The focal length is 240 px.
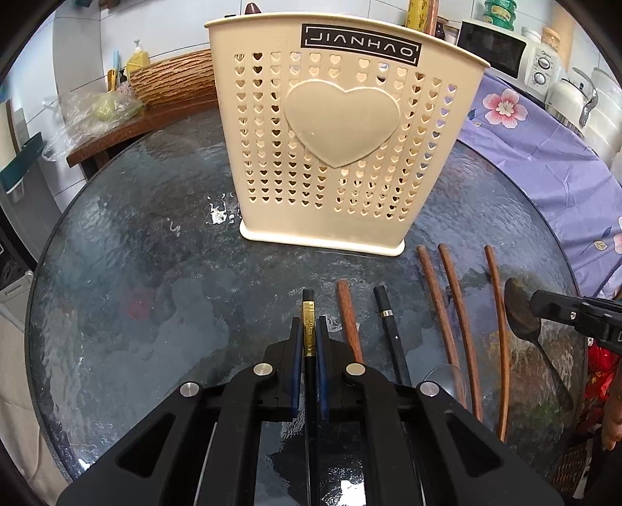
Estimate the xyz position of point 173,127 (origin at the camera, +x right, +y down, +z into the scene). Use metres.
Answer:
(-0.268, -0.262, 0.355)

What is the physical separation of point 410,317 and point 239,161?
150 millimetres

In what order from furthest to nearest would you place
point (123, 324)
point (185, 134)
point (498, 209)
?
point (185, 134), point (498, 209), point (123, 324)

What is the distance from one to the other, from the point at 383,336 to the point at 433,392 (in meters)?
0.080

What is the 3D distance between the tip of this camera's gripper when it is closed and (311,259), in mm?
59

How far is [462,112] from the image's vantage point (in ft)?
0.280

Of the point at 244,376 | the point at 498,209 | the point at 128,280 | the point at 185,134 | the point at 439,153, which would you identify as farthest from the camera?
the point at 185,134

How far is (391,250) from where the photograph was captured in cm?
18.0

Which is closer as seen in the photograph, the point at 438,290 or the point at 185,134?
the point at 438,290

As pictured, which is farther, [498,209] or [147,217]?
[498,209]

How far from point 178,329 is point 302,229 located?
0.112 metres

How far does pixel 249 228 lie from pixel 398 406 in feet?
0.509

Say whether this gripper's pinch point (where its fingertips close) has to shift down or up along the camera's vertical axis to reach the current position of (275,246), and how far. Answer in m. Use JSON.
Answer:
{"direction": "up", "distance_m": 0.046}

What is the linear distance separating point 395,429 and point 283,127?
0.134m

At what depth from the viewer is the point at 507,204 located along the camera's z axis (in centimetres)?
27.1

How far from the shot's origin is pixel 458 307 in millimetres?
153

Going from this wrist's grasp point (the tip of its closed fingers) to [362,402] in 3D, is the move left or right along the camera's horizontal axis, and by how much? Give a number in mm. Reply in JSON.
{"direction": "right", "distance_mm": 17}

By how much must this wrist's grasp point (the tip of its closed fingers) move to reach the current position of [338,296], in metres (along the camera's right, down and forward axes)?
(0.019, -0.011, 0.028)

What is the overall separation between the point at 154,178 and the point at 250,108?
217 millimetres

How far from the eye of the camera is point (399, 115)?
95mm

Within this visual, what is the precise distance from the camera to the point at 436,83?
0.077m

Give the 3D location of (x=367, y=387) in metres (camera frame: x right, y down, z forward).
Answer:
(0.019, 0.041, 0.069)

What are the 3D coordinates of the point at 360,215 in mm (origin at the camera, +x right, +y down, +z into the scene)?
(33, -31, 155)

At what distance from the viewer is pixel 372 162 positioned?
0.122 meters

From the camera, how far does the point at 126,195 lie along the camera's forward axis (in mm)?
218

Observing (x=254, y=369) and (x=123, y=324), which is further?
(x=123, y=324)

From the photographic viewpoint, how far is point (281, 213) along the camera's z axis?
16.3 cm
